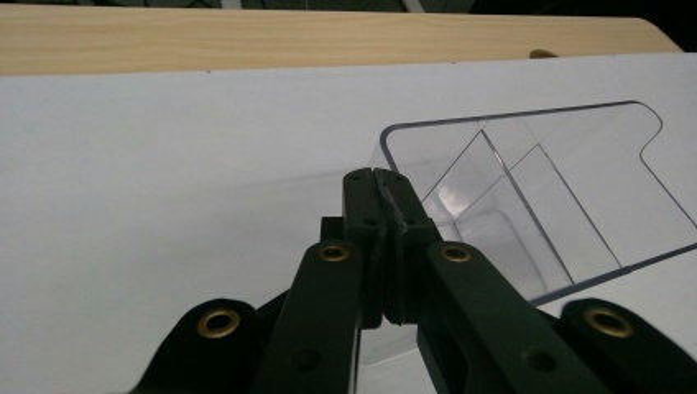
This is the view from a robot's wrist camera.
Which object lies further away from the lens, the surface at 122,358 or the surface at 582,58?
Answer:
surface at 582,58
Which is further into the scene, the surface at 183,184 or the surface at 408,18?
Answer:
surface at 408,18
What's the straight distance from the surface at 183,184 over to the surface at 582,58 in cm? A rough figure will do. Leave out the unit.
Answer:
39
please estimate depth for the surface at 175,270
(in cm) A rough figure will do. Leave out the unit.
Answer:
17
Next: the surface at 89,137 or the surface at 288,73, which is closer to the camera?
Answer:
surface at 89,137
